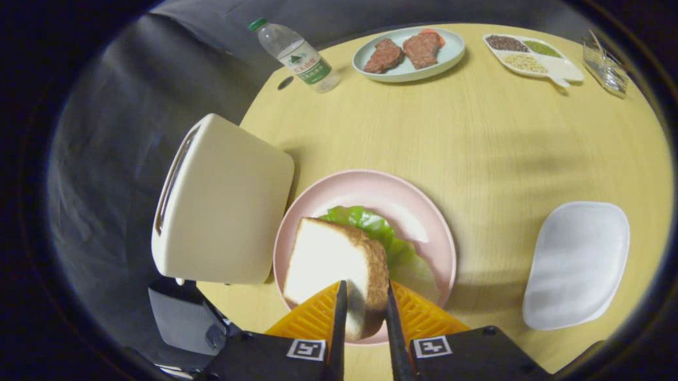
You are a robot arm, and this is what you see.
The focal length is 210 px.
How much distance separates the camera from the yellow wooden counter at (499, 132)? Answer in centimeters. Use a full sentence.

The yellow wooden counter at (499, 132) has a depth from the camera of 18.9 cm.

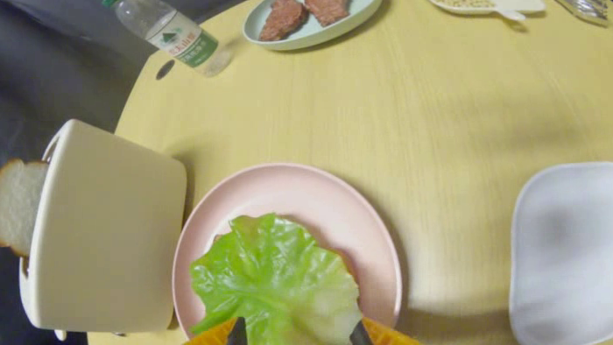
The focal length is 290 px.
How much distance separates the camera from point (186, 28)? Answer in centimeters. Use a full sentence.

Point (186, 28) has a depth from the camera of 32.6 cm.

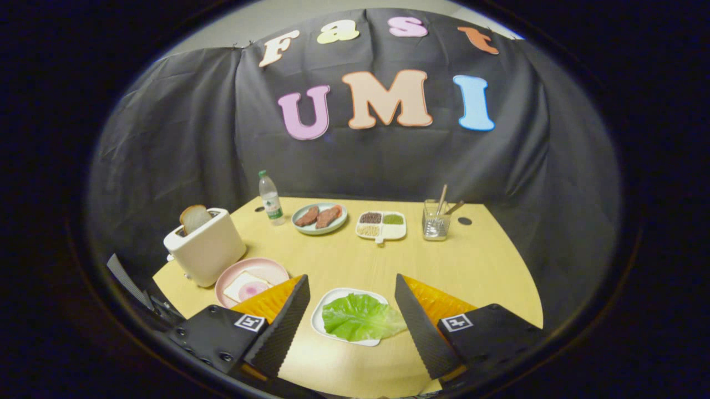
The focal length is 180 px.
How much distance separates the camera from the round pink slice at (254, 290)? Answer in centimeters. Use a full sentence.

The round pink slice at (254, 290) has a depth from the camera of 32.5 cm.

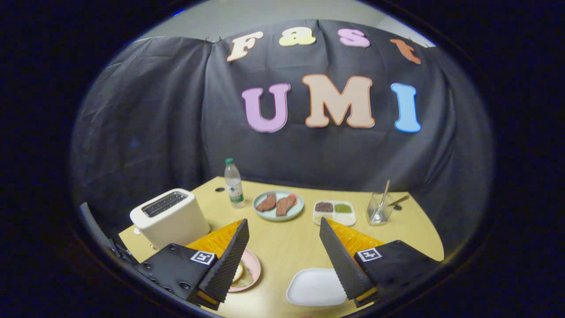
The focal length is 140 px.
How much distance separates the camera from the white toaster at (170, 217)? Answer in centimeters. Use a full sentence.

The white toaster at (170, 217) has a depth from the camera of 24.4 cm.

